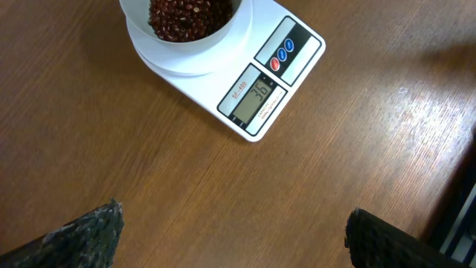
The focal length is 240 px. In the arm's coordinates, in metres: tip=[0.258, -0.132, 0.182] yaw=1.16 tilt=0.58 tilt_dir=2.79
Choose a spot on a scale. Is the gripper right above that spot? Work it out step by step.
Scale: pixel (240, 77)
Where the gripper would land: (243, 183)
Error right in the picture ~ -0.004 m
Error up in the picture ~ 0.122 m
Picture right, in the arm's axes = (cos(yaw), sin(yaw)) = (cos(1.16), sin(1.16)) = (0.399, 0.917)
Picture up, in the arm's axes = (-sin(yaw), cos(yaw)) = (-0.917, 0.399)
Move = error right * picture right + error up * picture up = -0.004 * (0.399, 0.917) + 0.122 * (-0.917, 0.399) = (-0.113, 0.045) m
New position = tip + move = (0.258, -0.132) + (-0.113, 0.045) = (0.145, -0.087) m
Length of the move = sqrt((-0.113)**2 + 0.045**2) = 0.122 m
Lined up (within 0.02 m)? 0.122 >= 0.02, so no
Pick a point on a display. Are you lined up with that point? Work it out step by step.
Display: pixel (260, 91)
Where the gripper would land: (243, 183)
Error right in the picture ~ 0.019 m
Error up in the picture ~ 0.106 m
Picture right, in the arm's axes = (cos(yaw), sin(yaw)) = (cos(1.16), sin(1.16)) = (0.399, 0.917)
Picture up, in the arm's axes = (-sin(yaw), cos(yaw)) = (-0.917, 0.399)
Move = error right * picture right + error up * picture up = 0.019 * (0.399, 0.917) + 0.106 * (-0.917, 0.399) = (-0.090, 0.060) m
New position = tip + move = (0.258, -0.132) + (-0.090, 0.060) = (0.168, -0.072) m
Length of the move = sqrt((-0.090)**2 + 0.060**2) = 0.108 m
Lined up (within 0.02 m)? 0.108 >= 0.02, so no
